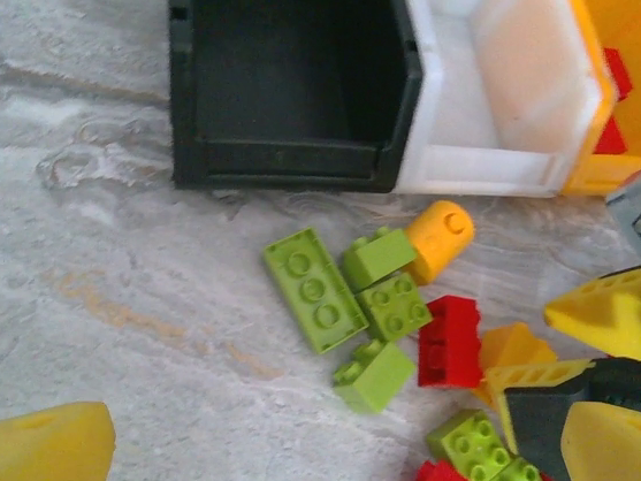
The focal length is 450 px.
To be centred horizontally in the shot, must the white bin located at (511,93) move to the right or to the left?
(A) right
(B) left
(B)
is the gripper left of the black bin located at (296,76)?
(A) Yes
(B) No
(B)
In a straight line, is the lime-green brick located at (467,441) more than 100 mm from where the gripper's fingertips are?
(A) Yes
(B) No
(A)
